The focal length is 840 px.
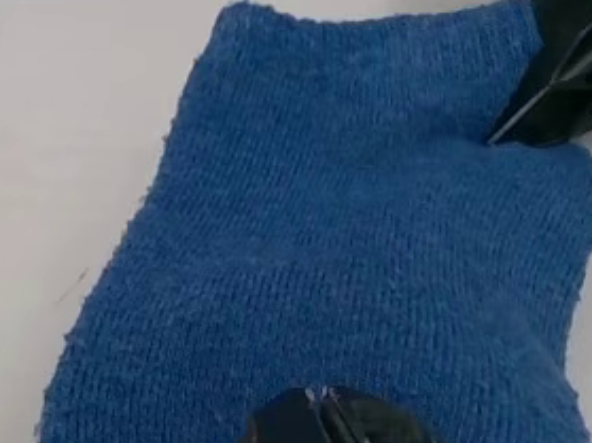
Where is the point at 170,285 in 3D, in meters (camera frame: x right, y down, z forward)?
(-0.018, 0.009, 0.117)

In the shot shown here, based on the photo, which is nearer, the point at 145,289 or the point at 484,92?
the point at 145,289

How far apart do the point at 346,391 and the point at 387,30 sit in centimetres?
10.0

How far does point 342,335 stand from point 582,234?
6.9 centimetres

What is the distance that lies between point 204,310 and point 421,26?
9.0cm

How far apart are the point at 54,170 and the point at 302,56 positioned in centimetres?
5.7

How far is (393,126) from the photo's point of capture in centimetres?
16.2

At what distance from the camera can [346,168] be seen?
5.99 inches

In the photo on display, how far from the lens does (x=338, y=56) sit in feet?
0.537

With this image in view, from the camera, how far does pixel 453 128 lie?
169 millimetres

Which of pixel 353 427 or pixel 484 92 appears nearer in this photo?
pixel 353 427

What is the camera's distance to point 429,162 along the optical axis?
0.158 m

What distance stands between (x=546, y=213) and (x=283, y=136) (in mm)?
49

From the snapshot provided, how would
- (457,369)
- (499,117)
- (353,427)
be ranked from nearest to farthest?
1. (353,427)
2. (457,369)
3. (499,117)

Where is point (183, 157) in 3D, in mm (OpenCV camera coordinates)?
(-20, -11, 148)

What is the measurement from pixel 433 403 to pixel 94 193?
93mm

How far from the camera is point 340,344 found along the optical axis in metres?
0.110

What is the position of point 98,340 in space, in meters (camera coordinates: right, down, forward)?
(-0.026, 0.015, 0.107)

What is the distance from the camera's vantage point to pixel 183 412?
0.099 meters

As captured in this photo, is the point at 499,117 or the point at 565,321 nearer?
the point at 565,321

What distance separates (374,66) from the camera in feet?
0.545

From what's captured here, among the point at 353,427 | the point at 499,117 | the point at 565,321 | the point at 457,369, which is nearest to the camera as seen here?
the point at 353,427

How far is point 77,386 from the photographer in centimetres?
10.2
